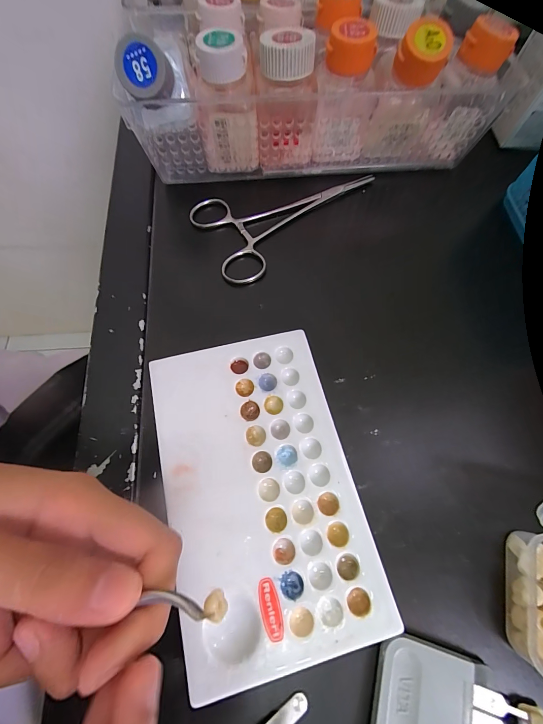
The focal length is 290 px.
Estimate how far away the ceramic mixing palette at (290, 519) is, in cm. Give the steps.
Edge pixels: (190, 352), (300, 672)
Real size: about 17.4 cm
Size in pixels = sqrt((300 - 190)^2 + (672 - 352)^2) = 338 px
Distance from the camera = focal length * real size / size in pixels = 290 * 17.4 / 338 = 14.9 cm
